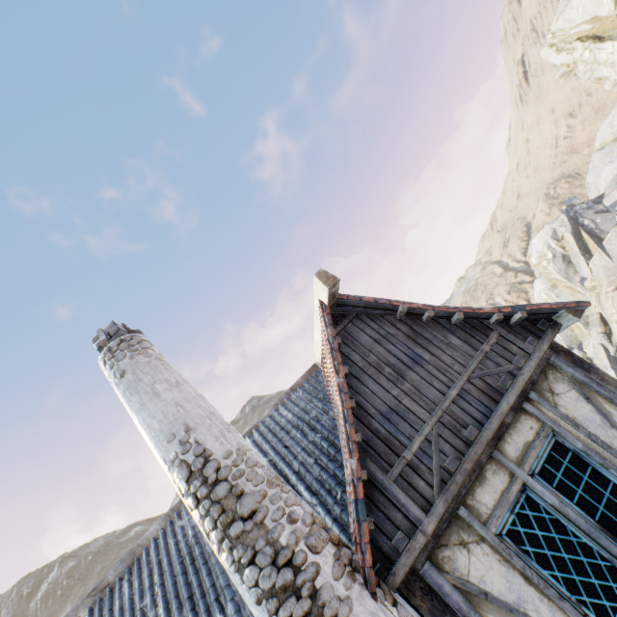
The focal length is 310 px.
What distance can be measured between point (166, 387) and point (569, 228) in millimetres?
33090

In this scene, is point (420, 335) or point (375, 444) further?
point (420, 335)

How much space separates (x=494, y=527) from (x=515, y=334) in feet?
8.64

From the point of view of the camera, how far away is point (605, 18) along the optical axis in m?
20.7

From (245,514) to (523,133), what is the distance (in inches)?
3180

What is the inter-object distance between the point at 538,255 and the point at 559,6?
764 inches

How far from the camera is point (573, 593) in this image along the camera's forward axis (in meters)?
3.36

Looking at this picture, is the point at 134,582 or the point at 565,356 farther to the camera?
the point at 134,582

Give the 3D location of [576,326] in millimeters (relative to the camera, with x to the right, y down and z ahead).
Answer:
(22574, 1505, 26031)

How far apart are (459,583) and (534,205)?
5674 centimetres

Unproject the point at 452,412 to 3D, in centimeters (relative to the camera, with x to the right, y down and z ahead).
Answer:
(195, 140, 417)

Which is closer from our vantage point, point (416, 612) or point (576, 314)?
point (416, 612)

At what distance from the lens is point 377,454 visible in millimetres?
3932

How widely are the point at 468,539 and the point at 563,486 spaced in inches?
56.0

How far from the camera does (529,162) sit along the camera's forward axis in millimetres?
55531

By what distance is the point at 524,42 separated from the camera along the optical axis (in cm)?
5900

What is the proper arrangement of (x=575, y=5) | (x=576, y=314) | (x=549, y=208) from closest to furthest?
1. (x=576, y=314)
2. (x=575, y=5)
3. (x=549, y=208)

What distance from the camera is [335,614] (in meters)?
2.85

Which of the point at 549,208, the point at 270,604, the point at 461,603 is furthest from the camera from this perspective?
the point at 549,208

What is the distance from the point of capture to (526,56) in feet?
190

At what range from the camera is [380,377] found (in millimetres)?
4430

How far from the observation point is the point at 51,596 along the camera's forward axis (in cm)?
6844

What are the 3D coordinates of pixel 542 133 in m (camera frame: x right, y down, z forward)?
(39.45, -29.53, 52.06)
